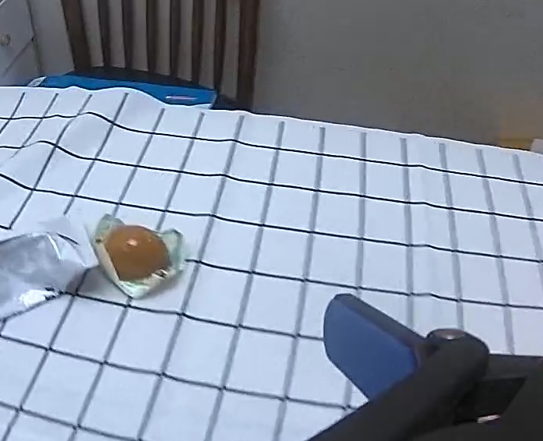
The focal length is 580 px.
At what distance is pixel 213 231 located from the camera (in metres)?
0.43

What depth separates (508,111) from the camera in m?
1.26

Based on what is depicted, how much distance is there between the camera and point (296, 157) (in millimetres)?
501

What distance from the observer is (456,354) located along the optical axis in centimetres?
9.2

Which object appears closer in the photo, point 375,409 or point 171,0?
point 375,409

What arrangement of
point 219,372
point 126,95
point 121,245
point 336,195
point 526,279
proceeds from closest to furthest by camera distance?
1. point 219,372
2. point 121,245
3. point 526,279
4. point 336,195
5. point 126,95

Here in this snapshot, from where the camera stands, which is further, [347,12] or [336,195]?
[347,12]

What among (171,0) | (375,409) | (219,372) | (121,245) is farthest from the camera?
(171,0)

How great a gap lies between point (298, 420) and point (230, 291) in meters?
0.11

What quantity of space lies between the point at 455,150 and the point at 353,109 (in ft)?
2.57

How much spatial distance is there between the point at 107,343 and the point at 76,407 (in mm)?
50

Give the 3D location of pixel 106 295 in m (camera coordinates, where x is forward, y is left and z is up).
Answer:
(0.383, 0.111, -0.052)

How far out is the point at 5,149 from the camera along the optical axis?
1.569 ft

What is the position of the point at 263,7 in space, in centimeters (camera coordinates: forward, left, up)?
(112.5, 0.5, 42.8)

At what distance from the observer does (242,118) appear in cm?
53.5

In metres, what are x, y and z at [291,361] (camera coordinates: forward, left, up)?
(0.361, -0.015, -0.088)

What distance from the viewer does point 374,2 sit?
110.6cm

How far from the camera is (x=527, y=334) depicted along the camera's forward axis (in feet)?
1.26

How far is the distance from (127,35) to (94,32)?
8.0cm

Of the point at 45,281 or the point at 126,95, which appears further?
the point at 126,95

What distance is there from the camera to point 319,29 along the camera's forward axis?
115.4cm

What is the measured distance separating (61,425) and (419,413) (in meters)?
0.29

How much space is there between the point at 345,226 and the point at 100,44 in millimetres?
923
